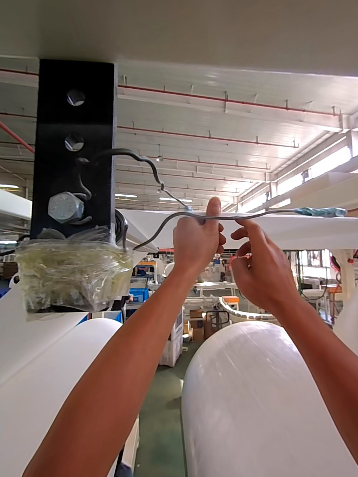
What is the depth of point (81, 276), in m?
0.161
